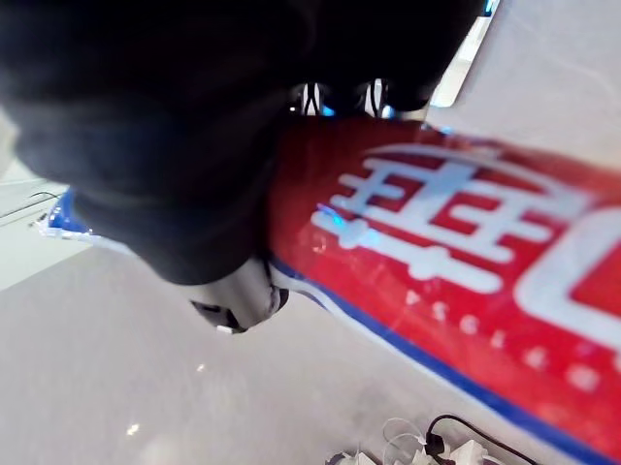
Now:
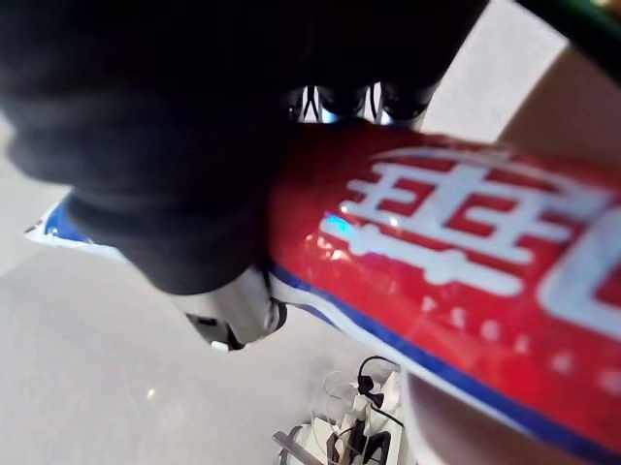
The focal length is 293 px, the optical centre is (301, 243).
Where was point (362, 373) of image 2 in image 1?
[432, 431]
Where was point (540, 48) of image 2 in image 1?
out of view
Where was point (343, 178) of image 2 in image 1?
moved
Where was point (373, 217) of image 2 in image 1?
moved
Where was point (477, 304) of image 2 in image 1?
moved
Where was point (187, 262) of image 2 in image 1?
on the gripper
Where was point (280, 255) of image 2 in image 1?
moved
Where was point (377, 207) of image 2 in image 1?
moved
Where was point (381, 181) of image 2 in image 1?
moved
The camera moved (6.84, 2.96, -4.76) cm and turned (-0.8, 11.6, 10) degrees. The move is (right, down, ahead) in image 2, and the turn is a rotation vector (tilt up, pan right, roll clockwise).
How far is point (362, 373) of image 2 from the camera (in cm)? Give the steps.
Same point in image 1: (432, 431)
Lens distortion: small
Without the rotation = (432, 431) rotated by (0.8, -11.6, -10) degrees = (392, 393)
Disparity in x = 392 - 362 = 30 px
Pixels from centre = 392 - 301 = 91 px
Depth = (focal length * move right - pixels from centre * move ahead) / disparity = (293 * 6.84 - 91 * (-4.76)) / 30 = (2004.12 - (-433.16)) / 30 = 2437.28 / 30 = 81.2 cm
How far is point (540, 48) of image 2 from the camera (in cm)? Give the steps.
Same point in image 1: out of view, so can't triangulate
Estimated depth: about 30.3 cm
